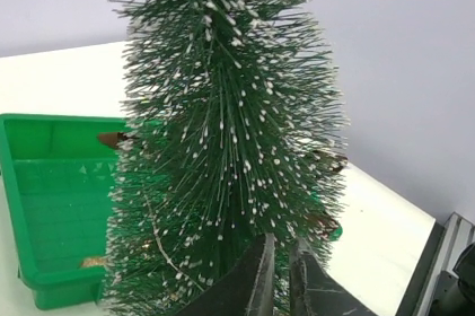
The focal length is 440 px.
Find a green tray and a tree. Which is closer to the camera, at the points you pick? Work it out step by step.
Green tray: at (56, 168), depth ≈ 54.3 cm
Tree: at (229, 150), depth ≈ 14.5 cm
Comparison: 14.5 < 54.3
Closer: tree
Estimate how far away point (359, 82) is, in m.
0.855
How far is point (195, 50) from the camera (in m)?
0.135
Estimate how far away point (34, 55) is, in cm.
71.6
